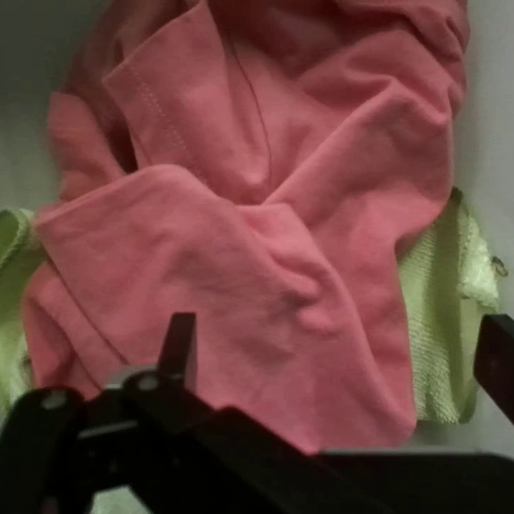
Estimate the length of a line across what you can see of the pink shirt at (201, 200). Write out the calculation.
Physical span ≈ 15.5 cm
Edge pixels: (62, 182), (420, 230)
Span in the image = √((420 − 62)² + (230 − 182)²) = 361 px
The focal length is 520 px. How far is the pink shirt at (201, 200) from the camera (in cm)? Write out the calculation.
Distance from the camera = focal length × physical span ÷ span in the image = 520 × 15.5 ÷ 361 = 22.3 cm
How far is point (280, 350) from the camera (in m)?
0.197
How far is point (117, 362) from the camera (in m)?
0.209
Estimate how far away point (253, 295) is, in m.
0.187
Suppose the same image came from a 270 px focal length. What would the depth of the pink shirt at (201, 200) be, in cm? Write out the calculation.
Distance from the camera = focal length × physical span ÷ span in the image = 270 × 15.5 ÷ 361 = 11.6 cm
